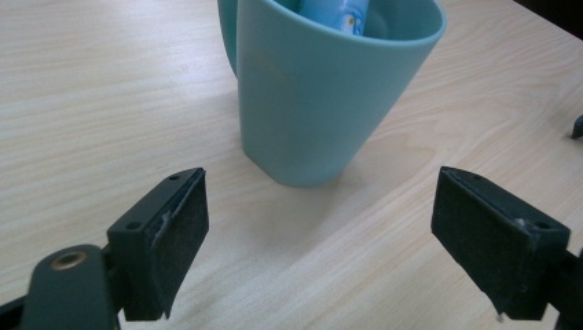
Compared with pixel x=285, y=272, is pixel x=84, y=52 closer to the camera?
Nope.

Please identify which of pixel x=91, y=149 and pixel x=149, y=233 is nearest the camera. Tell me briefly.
It looks like pixel x=149, y=233 is nearer.

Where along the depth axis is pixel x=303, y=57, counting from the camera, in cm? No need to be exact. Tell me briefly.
Estimated at 11 centimeters.

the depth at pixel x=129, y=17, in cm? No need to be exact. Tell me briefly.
I'd estimate 25 centimeters.

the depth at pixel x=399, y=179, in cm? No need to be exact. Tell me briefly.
It's about 20 centimeters away.

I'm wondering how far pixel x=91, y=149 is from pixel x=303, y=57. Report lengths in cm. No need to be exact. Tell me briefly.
That's roughly 13 centimeters.

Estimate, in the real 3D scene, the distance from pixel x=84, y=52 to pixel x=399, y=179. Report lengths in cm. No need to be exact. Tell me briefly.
Around 24 centimeters, point to point.

